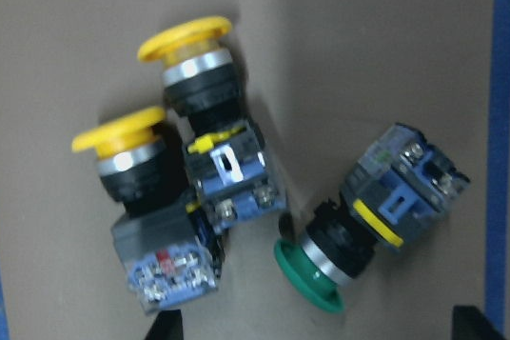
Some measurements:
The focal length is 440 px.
Q: How far must the arm move sideways so the gripper is aligned with the yellow-capped push-button switch at (129, 131) (m)? Use a full sentence.
A: I need to move sideways to line up with the yellow-capped push-button switch at (129, 131), and the move is 0.073 m to the left.
Q: In the wrist cam, what up/down offset separates the end effector's pointing axis from the yellow-capped push-button switch at (129, 131) (m)? Use a full sentence.
A: Relative to where the jaws point in the wrist view, the yellow-capped push-button switch at (129, 131) is 0.067 m up.
Q: Would the yellow-capped push-button switch at (129, 131) remain out ahead of the end effector after it moves 0.05 m forward?
A: no
